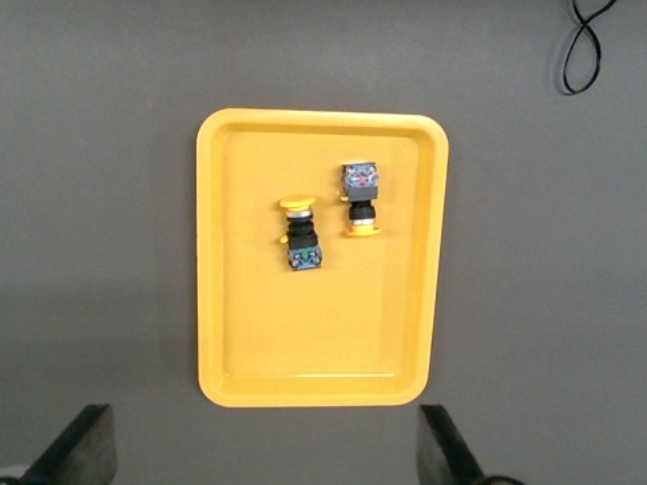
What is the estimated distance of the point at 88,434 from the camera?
0.129 meters

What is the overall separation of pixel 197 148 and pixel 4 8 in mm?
241

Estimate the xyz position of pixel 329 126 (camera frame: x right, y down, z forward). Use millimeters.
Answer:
(5, -123, 548)

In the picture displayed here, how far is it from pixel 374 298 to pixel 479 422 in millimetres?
220

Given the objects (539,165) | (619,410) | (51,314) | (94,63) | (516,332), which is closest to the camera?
(94,63)

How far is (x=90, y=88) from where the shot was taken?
0.527 m

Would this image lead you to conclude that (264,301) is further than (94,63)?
Yes

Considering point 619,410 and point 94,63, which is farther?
point 619,410

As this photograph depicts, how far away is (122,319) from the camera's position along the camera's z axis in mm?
581

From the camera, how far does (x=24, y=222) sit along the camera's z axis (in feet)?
1.786

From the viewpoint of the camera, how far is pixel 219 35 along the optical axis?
1.751 feet

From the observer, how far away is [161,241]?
0.570m

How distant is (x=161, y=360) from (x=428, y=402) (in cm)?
33.2

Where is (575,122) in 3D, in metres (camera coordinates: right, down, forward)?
(0.286, -0.137, 0.605)

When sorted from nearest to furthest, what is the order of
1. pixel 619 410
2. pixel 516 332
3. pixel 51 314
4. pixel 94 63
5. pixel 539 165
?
pixel 94 63 < pixel 51 314 < pixel 539 165 < pixel 516 332 < pixel 619 410

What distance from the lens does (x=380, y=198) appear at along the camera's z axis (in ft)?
1.943

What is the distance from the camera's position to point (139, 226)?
0.563 metres

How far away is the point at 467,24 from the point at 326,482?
571 millimetres

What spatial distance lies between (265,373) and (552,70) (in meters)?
0.477

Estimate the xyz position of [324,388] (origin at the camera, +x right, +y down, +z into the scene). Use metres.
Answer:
(0.000, 0.174, 0.619)

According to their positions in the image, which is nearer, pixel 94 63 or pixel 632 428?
pixel 94 63

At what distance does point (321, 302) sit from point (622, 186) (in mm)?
380

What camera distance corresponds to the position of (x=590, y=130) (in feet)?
1.997
